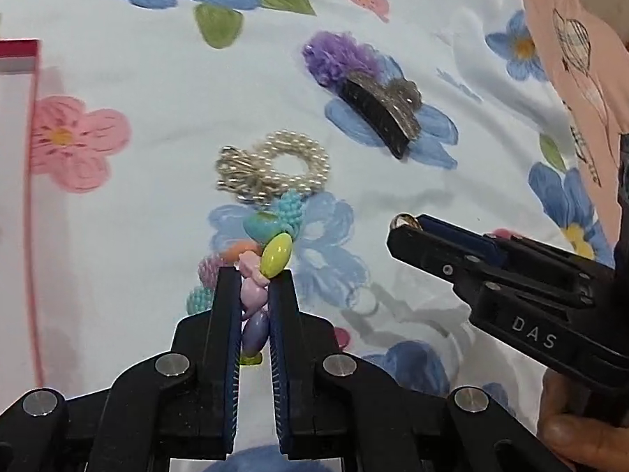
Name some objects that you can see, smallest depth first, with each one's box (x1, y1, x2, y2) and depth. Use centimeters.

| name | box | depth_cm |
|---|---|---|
| black hair claw clip | [339, 71, 422, 159] | 37.9 |
| purple hair tie | [302, 31, 381, 89] | 40.3 |

